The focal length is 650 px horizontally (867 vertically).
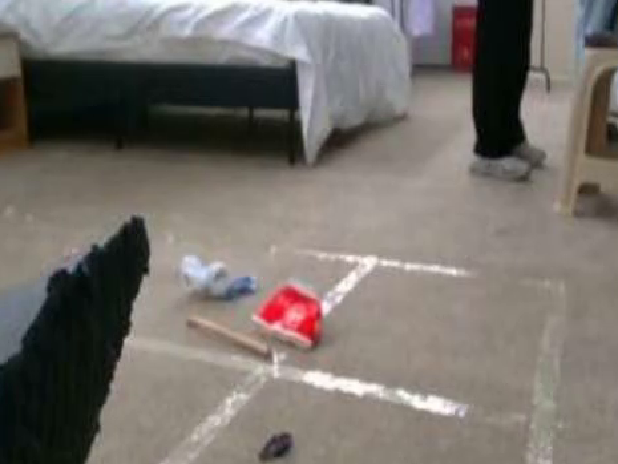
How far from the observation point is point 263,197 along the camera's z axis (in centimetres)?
246.0

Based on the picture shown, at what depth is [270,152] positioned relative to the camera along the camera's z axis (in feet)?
10.647

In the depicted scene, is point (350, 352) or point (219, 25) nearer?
point (350, 352)

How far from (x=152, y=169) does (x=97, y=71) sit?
2.258 ft

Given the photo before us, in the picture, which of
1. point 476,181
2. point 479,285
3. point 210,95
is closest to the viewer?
point 479,285

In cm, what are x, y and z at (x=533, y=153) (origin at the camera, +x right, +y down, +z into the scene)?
(100.7, -26.4, 282.4)

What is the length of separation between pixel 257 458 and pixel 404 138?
2.644 m

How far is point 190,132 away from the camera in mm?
3827

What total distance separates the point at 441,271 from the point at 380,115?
228.4 cm

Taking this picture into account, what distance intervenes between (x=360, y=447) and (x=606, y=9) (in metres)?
2.980

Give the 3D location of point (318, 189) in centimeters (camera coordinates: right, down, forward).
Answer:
(4.2, -12.7, 257.4)

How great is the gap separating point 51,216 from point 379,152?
156.6cm

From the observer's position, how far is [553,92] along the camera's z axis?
5.497m

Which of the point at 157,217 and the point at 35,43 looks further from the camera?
the point at 35,43

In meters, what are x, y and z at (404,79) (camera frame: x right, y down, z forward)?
(0.642, -0.763, 4.275)

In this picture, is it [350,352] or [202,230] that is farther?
[202,230]

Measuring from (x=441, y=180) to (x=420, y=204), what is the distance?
1.232 ft

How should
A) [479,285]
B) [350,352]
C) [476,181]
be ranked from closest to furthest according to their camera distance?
[350,352] < [479,285] < [476,181]

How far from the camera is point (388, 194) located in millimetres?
2471

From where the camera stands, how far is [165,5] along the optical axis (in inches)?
124.29

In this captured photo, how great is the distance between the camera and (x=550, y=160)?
3.012 meters

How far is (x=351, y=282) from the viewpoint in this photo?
1.669m

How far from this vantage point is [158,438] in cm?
108.3
